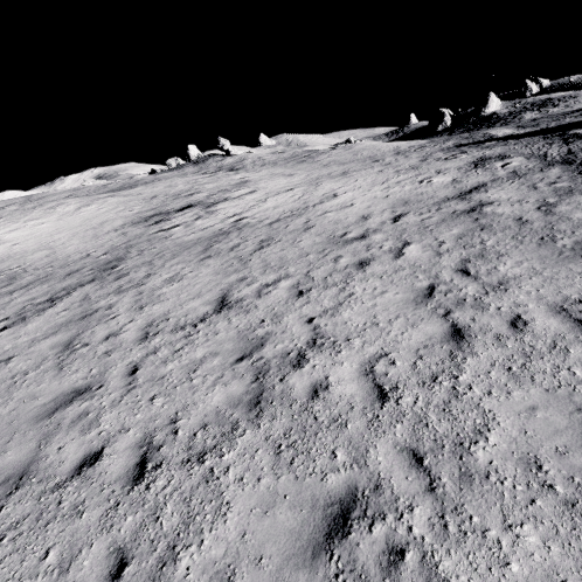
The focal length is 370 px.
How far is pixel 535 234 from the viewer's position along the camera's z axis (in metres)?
11.2

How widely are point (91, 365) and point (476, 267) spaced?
382 inches

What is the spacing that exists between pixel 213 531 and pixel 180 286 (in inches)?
315

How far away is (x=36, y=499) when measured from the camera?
520 centimetres

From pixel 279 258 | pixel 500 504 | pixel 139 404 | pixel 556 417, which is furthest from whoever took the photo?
pixel 279 258

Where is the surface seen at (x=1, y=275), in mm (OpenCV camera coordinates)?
(-11951, -642, 14489)

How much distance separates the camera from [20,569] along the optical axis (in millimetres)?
4300

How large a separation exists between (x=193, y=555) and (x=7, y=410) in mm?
5544

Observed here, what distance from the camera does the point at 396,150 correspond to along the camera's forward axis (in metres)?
32.6

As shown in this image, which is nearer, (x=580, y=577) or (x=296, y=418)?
(x=580, y=577)

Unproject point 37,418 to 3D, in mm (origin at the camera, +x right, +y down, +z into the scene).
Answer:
(-5005, 2529, 6797)

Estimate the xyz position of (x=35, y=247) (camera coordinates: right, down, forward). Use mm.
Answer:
(-12066, -2046, 16795)

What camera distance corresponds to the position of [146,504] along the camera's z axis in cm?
497

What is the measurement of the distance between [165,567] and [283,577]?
146cm

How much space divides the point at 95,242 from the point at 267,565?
53.6 ft

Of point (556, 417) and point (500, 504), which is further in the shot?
point (556, 417)

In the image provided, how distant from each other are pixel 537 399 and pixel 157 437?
19.9 ft

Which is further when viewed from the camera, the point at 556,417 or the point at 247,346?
the point at 247,346

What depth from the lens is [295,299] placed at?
9718mm

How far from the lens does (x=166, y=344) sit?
8.62 meters

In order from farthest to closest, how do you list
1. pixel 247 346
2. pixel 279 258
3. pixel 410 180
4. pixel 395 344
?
pixel 410 180 → pixel 279 258 → pixel 247 346 → pixel 395 344

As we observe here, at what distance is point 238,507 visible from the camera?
15.8 feet

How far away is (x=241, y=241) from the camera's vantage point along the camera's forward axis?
47.5 feet
